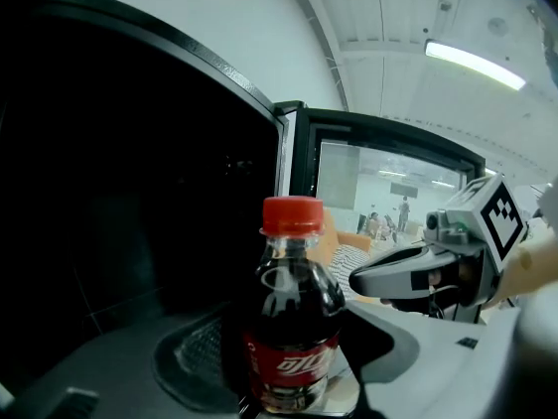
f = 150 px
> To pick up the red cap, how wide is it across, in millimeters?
24mm
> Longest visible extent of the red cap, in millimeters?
38mm
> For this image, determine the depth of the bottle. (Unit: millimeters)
78mm
